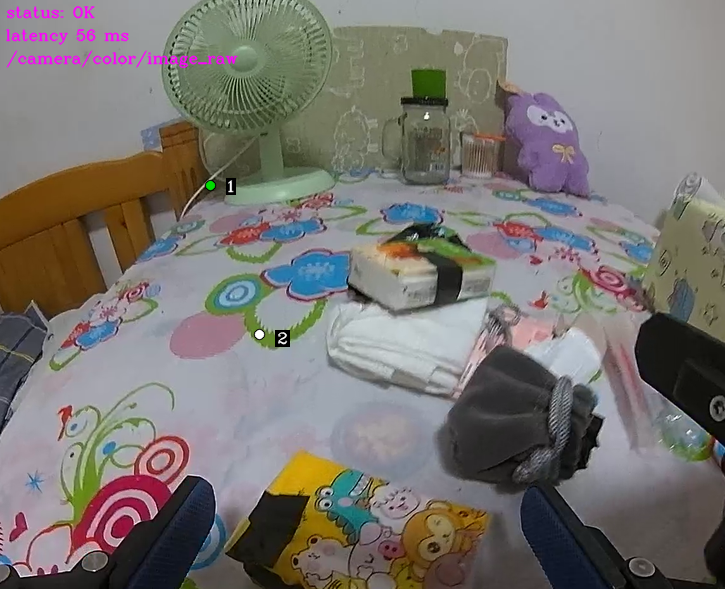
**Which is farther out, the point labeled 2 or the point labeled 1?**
The point labeled 1, I'd say.

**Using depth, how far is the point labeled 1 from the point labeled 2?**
Roughly 54 centimeters.

